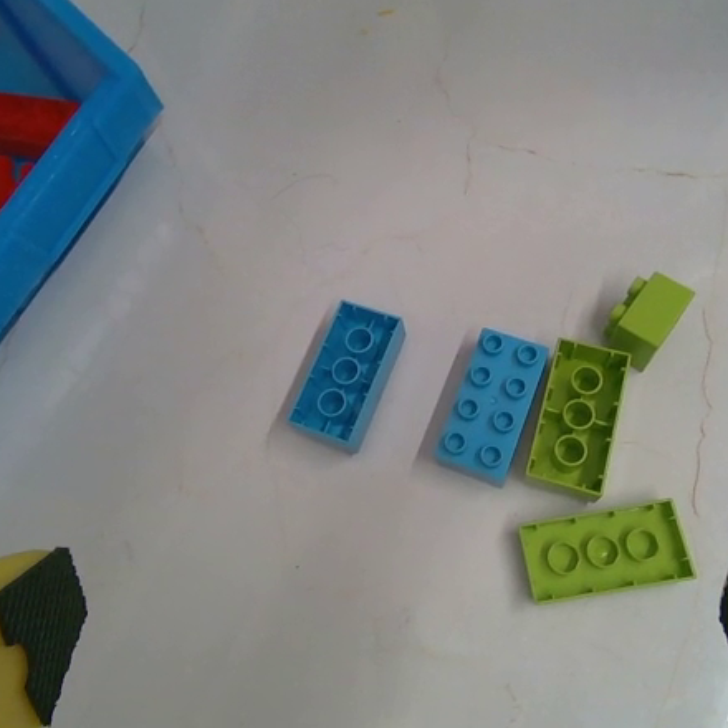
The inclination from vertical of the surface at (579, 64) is 90 deg.
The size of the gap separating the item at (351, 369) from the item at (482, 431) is 3.2 cm.
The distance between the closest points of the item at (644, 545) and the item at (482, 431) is 2.0 cm.
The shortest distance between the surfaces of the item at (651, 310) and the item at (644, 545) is 5.6 cm.
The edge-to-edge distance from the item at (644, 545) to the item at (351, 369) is 7.6 cm.
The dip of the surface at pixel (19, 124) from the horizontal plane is 6 deg.
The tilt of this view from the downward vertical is 23 deg.
